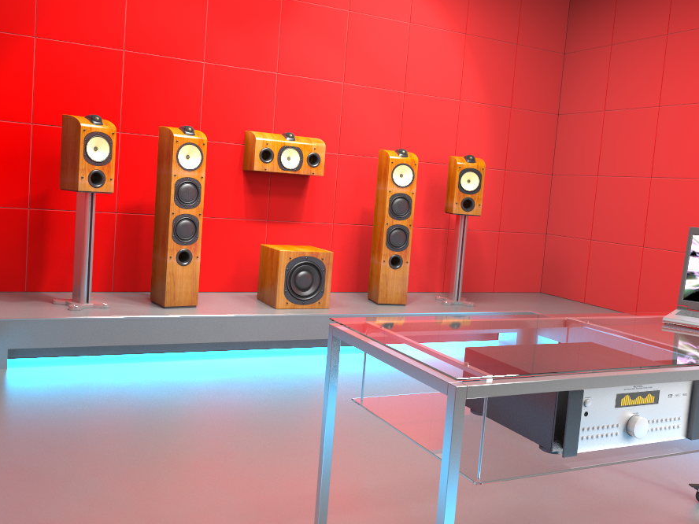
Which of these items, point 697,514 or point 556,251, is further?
point 556,251

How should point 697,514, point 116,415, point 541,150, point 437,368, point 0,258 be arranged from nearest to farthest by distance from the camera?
1. point 437,368
2. point 697,514
3. point 116,415
4. point 0,258
5. point 541,150

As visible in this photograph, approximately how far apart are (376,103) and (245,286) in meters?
1.63

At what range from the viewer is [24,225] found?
13.5 feet

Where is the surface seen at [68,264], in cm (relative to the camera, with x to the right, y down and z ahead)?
(-172, 2, 425)

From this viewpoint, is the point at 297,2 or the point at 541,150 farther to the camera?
the point at 541,150

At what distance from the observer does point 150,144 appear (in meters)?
4.37

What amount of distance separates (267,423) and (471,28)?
3.66m

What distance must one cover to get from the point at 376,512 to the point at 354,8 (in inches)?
145

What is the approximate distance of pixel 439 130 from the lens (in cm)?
532

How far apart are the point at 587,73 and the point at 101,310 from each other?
4074mm

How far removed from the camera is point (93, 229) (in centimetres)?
381

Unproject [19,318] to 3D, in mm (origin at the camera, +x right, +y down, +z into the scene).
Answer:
(-1635, 279, 3443)

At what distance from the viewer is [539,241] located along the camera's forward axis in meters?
5.90

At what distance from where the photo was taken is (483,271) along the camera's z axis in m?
5.67

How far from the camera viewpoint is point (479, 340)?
163 cm

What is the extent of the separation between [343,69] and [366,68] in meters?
0.18

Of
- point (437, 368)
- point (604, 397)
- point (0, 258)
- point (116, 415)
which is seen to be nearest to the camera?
point (437, 368)

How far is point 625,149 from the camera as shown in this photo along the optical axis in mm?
5190

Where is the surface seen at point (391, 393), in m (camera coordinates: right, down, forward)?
(0.21, 0.66, 3.56)

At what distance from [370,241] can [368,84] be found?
3.73 ft

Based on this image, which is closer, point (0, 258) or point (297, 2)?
point (0, 258)

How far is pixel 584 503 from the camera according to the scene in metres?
2.43
